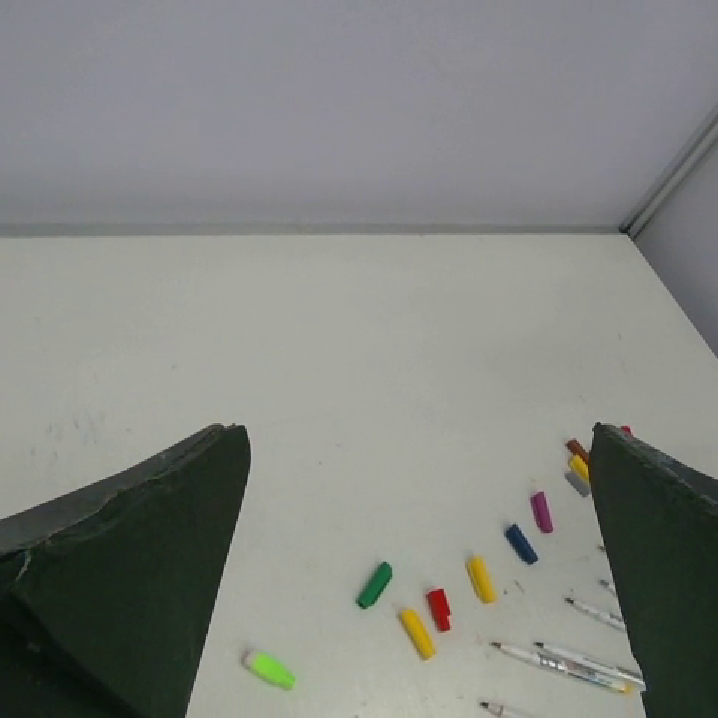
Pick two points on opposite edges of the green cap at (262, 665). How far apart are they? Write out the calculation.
Actual span ≈ 4.0 cm
Edge pixels: (246, 657), (294, 681)
Span in pixels = √((294 − 246)² + (681 − 657)²) = 54 px
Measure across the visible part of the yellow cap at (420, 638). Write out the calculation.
Actual span ≈ 4.2 cm
Edge pixels: (405, 609), (430, 657)
Span in pixels = √((430 − 405)² + (657 − 609)²) = 54 px
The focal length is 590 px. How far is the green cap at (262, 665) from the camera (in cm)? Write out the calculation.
Depth = focal length × actual span / span in pixels = 590 × 4.0 / 54 = 43.7 cm
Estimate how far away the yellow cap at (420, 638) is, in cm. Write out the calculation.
Depth = focal length × actual span / span in pixels = 590 × 4.2 / 54 = 45.9 cm
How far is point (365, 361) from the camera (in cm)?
64.7
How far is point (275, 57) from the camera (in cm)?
56.5
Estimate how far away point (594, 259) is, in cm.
91.5
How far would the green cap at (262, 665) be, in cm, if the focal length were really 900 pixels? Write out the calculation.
Depth = focal length × actual span / span in pixels = 900 × 4.0 / 54 = 66.7 cm
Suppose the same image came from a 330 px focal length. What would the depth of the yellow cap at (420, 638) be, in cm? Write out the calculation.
Depth = focal length × actual span / span in pixels = 330 × 4.2 / 54 = 25.7 cm
